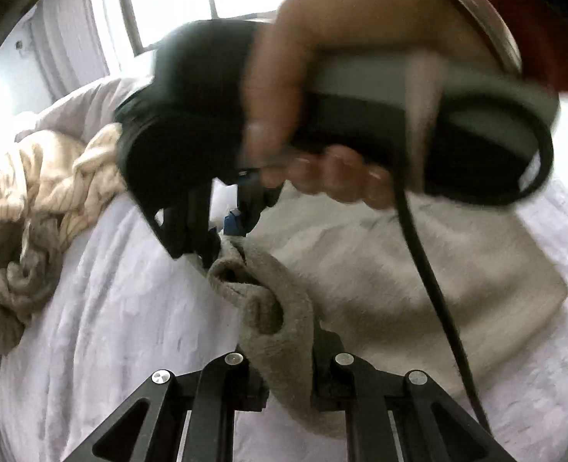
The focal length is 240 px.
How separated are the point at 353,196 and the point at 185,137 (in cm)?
6.2

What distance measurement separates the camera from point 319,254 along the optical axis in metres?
0.230

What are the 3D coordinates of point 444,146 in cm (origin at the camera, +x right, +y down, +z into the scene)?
(3.9, -2.2, 4.6)

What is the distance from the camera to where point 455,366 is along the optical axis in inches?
5.20

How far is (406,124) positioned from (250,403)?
96 millimetres

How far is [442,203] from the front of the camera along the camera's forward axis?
0.851ft

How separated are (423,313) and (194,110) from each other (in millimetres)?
214

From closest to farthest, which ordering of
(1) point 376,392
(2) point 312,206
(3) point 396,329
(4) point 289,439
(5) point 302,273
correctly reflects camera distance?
(1) point 376,392, (4) point 289,439, (3) point 396,329, (5) point 302,273, (2) point 312,206

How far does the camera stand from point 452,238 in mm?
221

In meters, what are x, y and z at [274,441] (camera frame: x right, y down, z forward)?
(-0.008, 0.152, 0.123)

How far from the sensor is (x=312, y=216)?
270 mm

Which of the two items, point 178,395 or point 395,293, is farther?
point 395,293

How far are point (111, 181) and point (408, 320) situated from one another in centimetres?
51.4

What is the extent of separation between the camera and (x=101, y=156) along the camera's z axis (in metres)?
0.360

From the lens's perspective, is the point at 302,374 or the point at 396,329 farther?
the point at 396,329

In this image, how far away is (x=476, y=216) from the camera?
0.238 meters

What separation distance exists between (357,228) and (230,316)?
156 mm

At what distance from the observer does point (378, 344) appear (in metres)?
0.164

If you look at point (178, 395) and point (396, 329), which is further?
point (396, 329)

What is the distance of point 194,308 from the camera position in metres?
0.225

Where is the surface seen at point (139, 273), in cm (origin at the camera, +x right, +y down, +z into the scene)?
(-18.6, 5.1, 26.3)

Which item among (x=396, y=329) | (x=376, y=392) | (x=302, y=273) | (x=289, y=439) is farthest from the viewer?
(x=302, y=273)

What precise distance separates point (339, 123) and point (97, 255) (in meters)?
0.391
